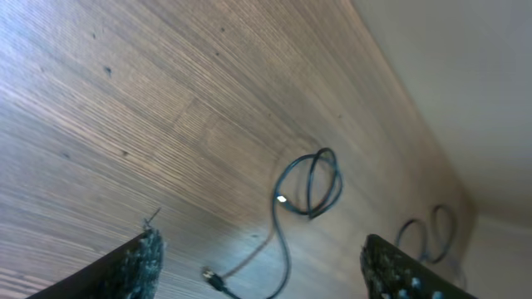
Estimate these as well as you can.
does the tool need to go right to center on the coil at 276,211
Yep

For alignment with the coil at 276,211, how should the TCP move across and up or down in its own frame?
Right: 1.4 centimeters, then down: 17.5 centimeters

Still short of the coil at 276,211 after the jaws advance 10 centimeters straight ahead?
Yep

